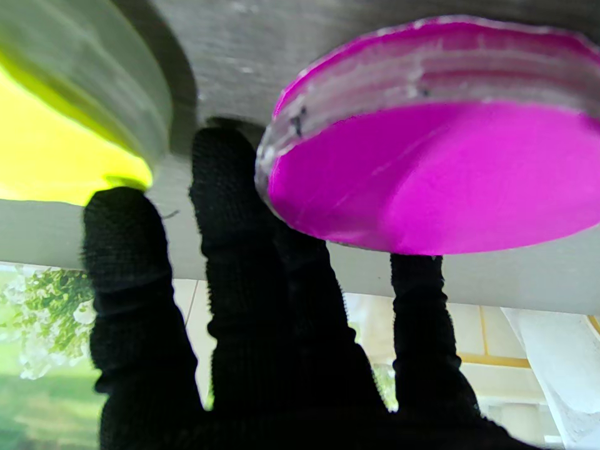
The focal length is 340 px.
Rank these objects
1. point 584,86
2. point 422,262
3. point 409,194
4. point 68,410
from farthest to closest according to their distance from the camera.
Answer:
point 68,410, point 422,262, point 409,194, point 584,86

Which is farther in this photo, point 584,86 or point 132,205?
point 132,205

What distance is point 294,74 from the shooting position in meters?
0.069

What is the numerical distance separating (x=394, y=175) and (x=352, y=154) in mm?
12

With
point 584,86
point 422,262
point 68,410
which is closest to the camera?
point 584,86

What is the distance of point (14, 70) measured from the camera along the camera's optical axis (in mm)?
49

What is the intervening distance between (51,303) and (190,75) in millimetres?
487

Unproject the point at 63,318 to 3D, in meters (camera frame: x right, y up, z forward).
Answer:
(-0.290, -0.115, 0.438)

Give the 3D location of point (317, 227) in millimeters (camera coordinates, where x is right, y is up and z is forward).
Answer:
(5, -1, 101)

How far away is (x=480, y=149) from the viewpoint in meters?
0.065

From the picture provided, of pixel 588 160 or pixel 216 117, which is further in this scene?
pixel 216 117

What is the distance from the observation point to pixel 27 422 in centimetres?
38.1

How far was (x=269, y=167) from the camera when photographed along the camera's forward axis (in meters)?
0.078

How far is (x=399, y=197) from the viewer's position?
3.27 inches

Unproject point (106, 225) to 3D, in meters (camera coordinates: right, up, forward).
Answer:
(-0.046, 0.000, 0.084)

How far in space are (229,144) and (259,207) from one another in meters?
0.018

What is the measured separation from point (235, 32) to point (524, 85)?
0.050 m

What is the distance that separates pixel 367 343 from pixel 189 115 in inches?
15.78

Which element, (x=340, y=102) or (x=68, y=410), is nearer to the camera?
(x=340, y=102)

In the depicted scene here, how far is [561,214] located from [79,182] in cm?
12.2

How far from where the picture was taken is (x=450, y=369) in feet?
0.419

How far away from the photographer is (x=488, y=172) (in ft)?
0.234

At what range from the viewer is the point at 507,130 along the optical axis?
0.059 m
